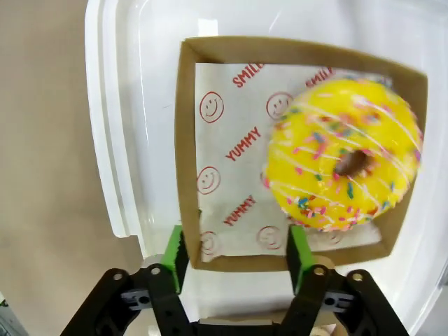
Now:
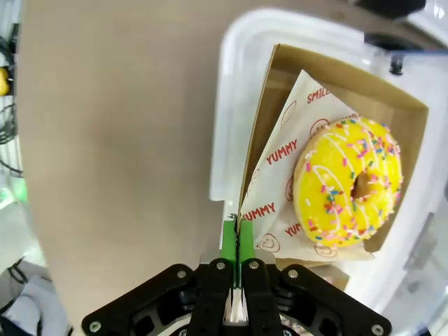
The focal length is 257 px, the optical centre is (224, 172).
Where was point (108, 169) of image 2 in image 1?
[20, 204]
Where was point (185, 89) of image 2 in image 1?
[66, 88]
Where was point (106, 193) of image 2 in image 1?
[26, 233]
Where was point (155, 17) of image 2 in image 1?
[31, 13]
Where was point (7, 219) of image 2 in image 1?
out of view
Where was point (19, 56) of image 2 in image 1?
out of view
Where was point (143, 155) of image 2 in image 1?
[44, 183]
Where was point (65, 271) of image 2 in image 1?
[26, 317]
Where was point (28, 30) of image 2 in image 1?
out of view
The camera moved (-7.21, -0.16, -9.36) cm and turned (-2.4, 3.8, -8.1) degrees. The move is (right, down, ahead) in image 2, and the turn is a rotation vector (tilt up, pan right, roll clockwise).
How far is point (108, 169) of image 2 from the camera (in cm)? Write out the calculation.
Same point in image 1: (20, 204)
Lens distortion: too large to triangulate
Depth ≈ 25.9 cm
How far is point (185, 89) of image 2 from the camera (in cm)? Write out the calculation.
Same point in image 1: (66, 88)
Lens distortion: too large to triangulate
Depth ≈ 23.1 cm
